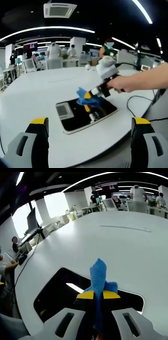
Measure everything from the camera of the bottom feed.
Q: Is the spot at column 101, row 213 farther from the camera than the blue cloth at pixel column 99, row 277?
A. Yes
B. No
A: A
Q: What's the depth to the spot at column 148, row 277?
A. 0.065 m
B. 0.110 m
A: B
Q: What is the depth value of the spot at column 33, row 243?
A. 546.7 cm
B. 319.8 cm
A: B
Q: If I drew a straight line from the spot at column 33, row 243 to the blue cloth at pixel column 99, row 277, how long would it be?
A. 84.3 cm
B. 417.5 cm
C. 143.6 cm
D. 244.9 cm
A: B
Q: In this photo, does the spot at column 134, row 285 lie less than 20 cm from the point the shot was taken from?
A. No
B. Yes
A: B
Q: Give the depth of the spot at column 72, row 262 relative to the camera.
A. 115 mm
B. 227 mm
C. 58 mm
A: B
